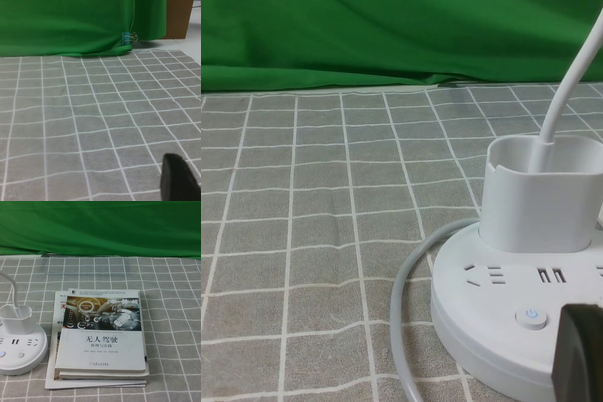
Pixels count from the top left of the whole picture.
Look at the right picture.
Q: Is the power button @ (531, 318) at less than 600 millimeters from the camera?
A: yes
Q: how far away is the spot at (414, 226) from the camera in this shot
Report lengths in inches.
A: I'd estimate 15.6 inches.
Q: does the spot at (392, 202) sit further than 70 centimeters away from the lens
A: no
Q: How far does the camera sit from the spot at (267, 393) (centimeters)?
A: The spot at (267, 393) sits about 27.4 centimeters away.
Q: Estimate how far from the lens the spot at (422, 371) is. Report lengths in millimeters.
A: It's 288 millimeters away.
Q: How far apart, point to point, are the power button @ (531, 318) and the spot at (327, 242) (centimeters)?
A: Somewhere around 15.7 centimeters.
